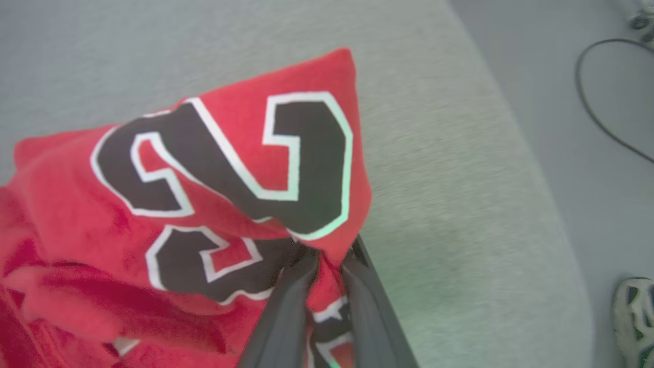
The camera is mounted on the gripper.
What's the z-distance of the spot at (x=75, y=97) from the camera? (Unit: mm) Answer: 176
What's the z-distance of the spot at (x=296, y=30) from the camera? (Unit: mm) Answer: 206
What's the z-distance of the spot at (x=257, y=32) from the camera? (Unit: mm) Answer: 203
